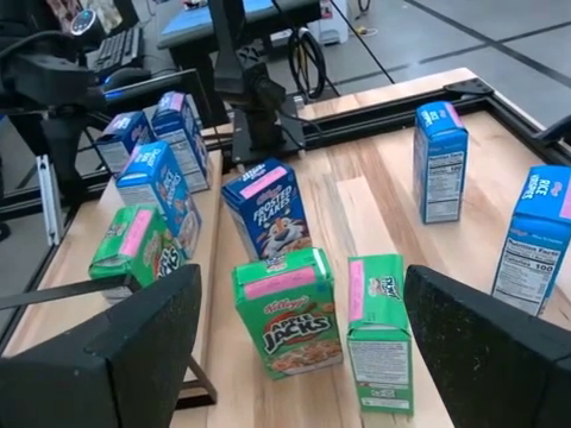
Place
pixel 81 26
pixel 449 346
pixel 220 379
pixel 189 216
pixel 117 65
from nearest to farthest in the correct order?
pixel 449 346 → pixel 220 379 → pixel 189 216 → pixel 117 65 → pixel 81 26

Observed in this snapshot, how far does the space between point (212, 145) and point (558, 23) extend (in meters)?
3.494

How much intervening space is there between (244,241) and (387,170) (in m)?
0.257

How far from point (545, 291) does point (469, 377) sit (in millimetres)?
303

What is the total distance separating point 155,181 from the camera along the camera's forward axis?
383 mm

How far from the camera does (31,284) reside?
0.540 metres

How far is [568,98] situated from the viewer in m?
2.219

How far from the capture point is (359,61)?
3.313 m

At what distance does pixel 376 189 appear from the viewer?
55.0 centimetres

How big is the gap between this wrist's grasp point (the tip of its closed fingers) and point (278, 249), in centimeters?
34.6

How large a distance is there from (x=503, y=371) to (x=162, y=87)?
958 mm

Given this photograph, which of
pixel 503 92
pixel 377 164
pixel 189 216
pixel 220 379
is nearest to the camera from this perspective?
pixel 220 379

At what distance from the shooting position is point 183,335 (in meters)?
0.087

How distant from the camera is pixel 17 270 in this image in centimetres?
196.5

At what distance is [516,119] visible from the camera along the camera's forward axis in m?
0.586

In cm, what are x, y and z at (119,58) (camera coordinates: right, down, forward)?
(-46.1, -43.0, 103.7)

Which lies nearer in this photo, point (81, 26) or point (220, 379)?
point (220, 379)

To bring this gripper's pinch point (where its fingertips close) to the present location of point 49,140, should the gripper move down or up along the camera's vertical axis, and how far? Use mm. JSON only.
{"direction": "up", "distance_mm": 101}

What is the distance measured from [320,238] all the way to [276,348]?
0.193 metres

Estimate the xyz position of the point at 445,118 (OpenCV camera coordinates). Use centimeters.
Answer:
(17.1, -10.3, 41.7)

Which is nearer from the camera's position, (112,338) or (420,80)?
(112,338)

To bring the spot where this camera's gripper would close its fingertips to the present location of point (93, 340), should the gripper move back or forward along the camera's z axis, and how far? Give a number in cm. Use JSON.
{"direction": "back", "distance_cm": 4.9}

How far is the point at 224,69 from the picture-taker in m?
0.563

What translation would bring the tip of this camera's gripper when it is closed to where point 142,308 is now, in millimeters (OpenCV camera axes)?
(-34, 0, -36)

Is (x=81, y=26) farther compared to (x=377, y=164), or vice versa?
(x=81, y=26)

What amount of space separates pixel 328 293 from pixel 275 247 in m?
0.159

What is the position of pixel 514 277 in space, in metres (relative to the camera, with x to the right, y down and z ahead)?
(0.193, 0.054, 0.330)
